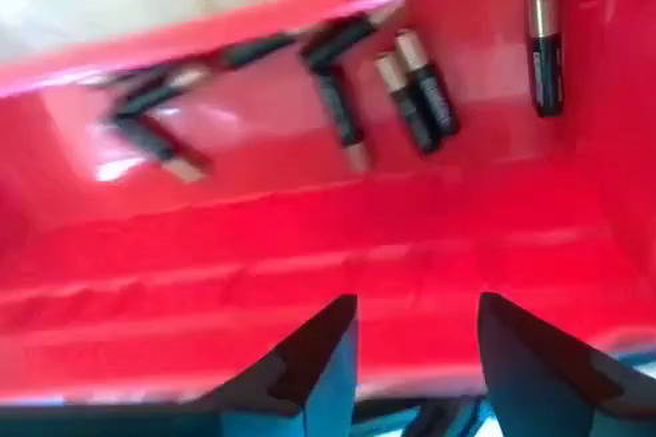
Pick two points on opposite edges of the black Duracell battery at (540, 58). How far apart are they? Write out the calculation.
Real size ≈ 1.1 cm
Opposite edges: (529, 59), (561, 57)
Apparent size = √((561 − 529)² + (59 − 57)²) = 32 px
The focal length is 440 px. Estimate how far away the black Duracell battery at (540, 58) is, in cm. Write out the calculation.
Depth = focal length × real size / apparent size = 440 × 1.1 / 32 = 15.1 cm
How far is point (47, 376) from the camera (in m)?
0.147
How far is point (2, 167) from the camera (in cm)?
19.9
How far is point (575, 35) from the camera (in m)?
0.145
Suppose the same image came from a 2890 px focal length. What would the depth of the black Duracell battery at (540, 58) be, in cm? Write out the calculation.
Depth = focal length × real size / apparent size = 2890 × 1.1 / 32 = 99.3 cm
